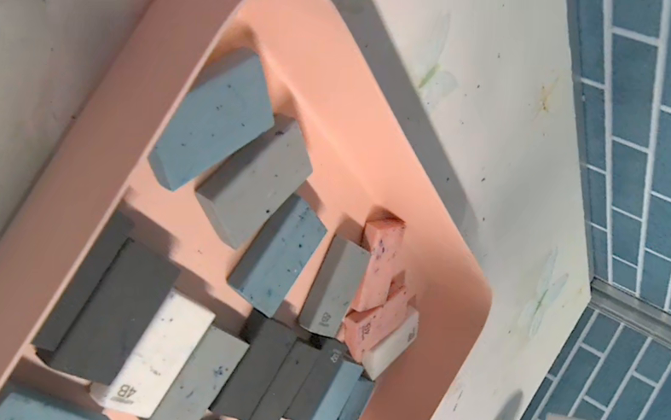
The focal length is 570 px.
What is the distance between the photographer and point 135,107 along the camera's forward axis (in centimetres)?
15.7

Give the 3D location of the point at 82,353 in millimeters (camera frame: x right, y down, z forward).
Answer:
(-80, 44, 188)

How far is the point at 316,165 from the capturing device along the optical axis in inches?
9.94

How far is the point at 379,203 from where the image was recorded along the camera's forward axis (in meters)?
0.298

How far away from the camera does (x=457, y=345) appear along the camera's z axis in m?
0.360

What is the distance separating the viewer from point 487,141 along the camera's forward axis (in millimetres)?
365

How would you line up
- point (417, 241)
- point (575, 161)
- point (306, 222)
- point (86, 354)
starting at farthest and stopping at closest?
point (575, 161) → point (417, 241) → point (306, 222) → point (86, 354)

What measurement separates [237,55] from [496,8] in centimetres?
17.4

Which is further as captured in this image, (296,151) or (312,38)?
(296,151)

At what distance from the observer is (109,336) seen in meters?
0.193

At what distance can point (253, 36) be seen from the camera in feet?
0.678

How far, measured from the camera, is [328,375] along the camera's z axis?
11.78 inches

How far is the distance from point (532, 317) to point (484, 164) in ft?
0.915

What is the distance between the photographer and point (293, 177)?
0.750 feet

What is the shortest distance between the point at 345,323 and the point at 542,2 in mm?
212

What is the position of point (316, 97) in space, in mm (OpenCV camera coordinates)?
(-6, -37, 229)

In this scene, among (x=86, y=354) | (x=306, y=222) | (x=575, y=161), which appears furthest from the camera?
(x=575, y=161)

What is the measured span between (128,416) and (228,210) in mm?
87

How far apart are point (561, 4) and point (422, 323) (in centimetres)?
20.6

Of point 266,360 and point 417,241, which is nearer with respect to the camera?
point 266,360

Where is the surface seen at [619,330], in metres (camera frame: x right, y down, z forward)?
(0.420, 0.168, 0.791)

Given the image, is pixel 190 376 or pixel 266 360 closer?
pixel 190 376

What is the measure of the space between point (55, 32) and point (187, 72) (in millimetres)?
42
